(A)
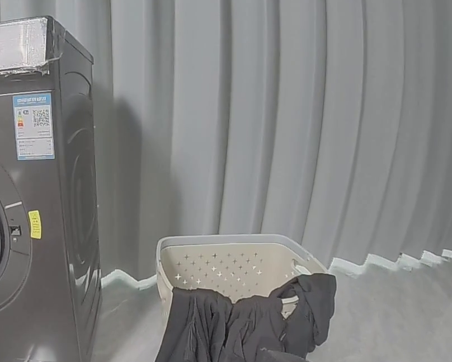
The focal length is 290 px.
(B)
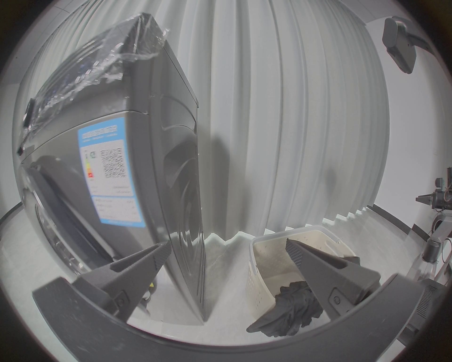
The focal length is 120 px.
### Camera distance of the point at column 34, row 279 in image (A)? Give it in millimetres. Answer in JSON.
{"result_mm": 454}

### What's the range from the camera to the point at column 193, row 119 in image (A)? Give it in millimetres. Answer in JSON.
{"result_mm": 1033}

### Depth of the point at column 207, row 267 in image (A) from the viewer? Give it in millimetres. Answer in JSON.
{"result_mm": 798}

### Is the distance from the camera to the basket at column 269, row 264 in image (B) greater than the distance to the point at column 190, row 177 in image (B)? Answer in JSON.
{"result": true}

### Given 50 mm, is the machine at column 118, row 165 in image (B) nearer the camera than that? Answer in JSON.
{"result": false}

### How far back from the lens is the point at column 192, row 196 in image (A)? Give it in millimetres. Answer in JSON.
{"result_mm": 1095}

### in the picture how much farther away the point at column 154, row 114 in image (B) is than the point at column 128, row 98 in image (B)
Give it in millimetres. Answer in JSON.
{"result_mm": 40}

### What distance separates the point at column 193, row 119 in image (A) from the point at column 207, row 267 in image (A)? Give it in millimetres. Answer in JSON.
{"result_mm": 518}

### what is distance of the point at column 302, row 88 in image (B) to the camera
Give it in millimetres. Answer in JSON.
{"result_mm": 524}

